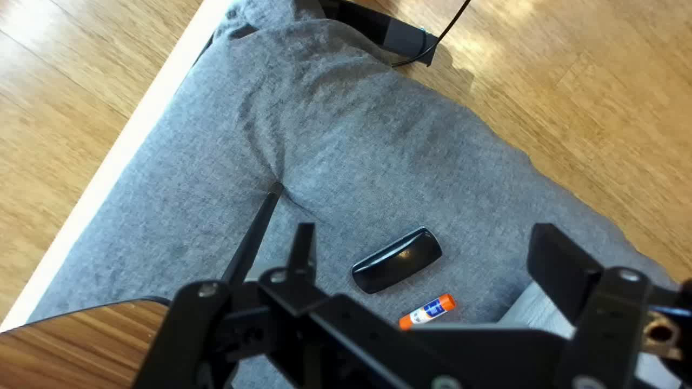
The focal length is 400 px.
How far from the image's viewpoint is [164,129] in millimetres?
644

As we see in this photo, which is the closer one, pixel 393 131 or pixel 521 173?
pixel 393 131

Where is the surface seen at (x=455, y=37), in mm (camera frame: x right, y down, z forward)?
(308, -461, 1144)

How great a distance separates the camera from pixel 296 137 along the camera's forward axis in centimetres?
65.9

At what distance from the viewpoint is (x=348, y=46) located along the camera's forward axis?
719 mm

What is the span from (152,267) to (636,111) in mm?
1409

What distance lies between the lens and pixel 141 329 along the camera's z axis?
0.653 ft

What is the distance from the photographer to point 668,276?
93.6 centimetres

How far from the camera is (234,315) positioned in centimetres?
10.9

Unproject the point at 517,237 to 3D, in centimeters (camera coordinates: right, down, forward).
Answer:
(31.1, 7.6, 73.0)

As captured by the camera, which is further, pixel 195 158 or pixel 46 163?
pixel 46 163

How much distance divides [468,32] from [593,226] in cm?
63.9

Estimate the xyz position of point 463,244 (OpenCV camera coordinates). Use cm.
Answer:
(20.2, 8.4, 69.6)

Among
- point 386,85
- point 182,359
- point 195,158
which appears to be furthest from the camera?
point 386,85

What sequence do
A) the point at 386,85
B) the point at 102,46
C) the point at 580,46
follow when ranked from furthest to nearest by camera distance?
1. the point at 580,46
2. the point at 102,46
3. the point at 386,85

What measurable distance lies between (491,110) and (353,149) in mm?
702

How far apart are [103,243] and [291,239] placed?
31.0 centimetres

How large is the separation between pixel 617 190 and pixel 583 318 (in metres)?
1.444

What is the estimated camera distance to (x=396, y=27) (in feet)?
3.395

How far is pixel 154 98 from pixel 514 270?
2.313ft

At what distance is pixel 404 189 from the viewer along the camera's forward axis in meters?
0.677

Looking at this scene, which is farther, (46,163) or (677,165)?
(677,165)

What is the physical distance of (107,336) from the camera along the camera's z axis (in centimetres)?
19.8
